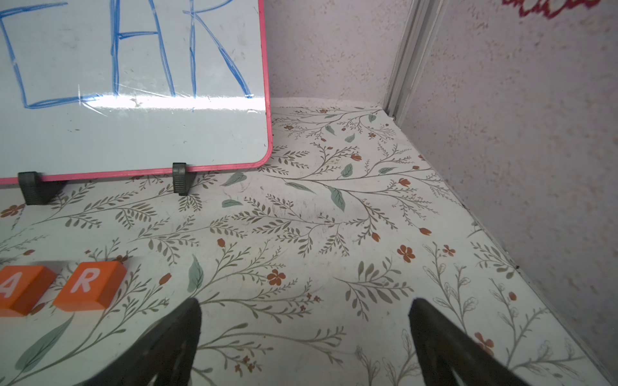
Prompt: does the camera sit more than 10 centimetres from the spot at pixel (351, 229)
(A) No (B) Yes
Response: (B)

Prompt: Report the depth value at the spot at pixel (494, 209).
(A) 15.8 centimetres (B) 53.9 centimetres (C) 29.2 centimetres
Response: (C)

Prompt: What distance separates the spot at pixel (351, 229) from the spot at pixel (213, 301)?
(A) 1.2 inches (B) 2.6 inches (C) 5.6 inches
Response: (C)

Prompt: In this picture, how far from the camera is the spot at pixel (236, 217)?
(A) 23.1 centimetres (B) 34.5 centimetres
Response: (A)

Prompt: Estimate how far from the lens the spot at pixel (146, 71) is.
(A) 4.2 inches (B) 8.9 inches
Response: (B)

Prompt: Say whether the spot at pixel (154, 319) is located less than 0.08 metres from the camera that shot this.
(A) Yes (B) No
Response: (B)

